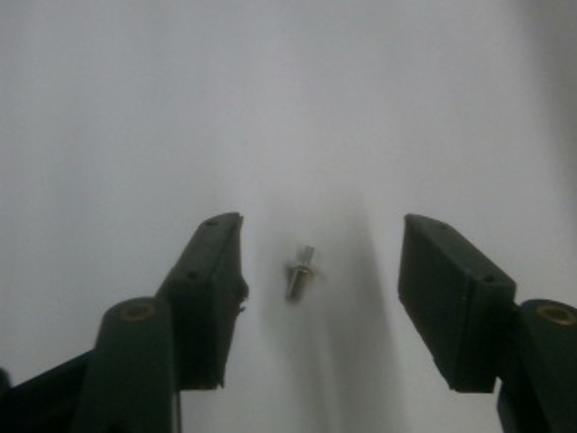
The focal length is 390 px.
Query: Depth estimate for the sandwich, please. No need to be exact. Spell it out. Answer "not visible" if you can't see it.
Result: not visible
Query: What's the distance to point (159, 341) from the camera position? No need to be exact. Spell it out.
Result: Six centimetres.
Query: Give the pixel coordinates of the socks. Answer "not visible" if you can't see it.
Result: not visible
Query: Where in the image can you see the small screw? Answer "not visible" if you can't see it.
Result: (298, 271)
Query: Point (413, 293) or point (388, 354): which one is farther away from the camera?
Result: Point (388, 354).
